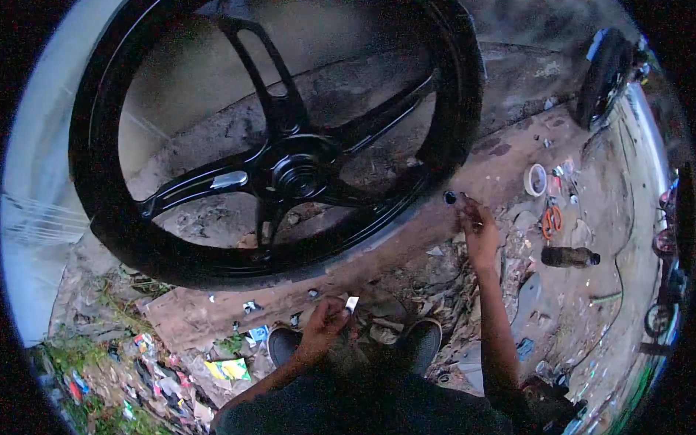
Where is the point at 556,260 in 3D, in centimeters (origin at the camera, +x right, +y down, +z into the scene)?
(71.3, 14.7, 51.6)

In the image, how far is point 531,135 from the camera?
1.570 ft

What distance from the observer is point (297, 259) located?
15.91 inches

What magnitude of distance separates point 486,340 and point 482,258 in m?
0.166

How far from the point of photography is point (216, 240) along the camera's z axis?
47.6 cm

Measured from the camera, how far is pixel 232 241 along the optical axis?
1.659 feet

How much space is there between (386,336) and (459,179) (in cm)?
42.9

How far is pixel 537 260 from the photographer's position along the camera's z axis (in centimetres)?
52.0

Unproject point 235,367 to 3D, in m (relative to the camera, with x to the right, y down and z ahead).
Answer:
(-0.341, 0.451, 0.508)

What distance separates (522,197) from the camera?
0.514m

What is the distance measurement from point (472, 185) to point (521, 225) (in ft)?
0.799

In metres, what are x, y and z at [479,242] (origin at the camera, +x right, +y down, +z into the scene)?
(0.269, 0.050, 0.404)

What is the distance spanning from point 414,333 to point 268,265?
1.322 ft

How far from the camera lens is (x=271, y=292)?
47.6 cm

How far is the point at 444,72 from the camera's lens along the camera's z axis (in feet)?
0.914

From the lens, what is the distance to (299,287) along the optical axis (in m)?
0.487

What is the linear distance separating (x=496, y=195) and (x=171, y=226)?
0.773 meters
